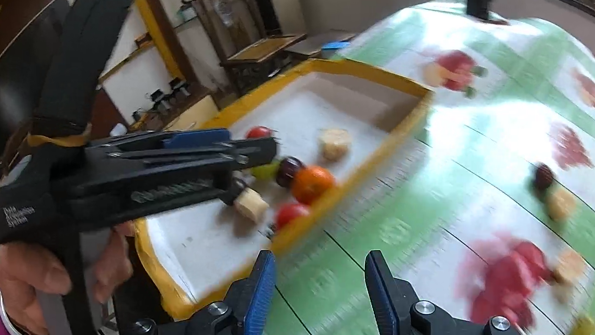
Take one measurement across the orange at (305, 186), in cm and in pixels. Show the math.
Real size ≈ 3.4 cm
Endpoints: (293, 196), (327, 170)
Size in pixels = √((327 - 293)² + (196 - 170)²) = 43 px
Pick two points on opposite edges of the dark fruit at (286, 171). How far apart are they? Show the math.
Real size ≈ 2.8 cm
Endpoints: (278, 184), (296, 158)
Size in pixels = √((296 - 278)² + (184 - 158)²) = 32 px
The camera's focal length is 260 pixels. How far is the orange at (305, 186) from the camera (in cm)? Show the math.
Depth = focal length × real size / size in pixels = 260 × 3.4 / 43 = 20.6 cm
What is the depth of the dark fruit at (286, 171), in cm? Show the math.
Depth = focal length × real size / size in pixels = 260 × 2.8 / 32 = 22.8 cm
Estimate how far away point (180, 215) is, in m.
0.256
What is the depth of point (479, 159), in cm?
21.6
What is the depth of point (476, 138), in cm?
23.3
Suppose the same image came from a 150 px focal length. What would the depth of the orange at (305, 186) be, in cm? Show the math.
Depth = focal length × real size / size in pixels = 150 × 3.4 / 43 = 11.9 cm
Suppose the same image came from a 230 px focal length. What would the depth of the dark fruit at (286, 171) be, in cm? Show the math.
Depth = focal length × real size / size in pixels = 230 × 2.8 / 32 = 20.1 cm
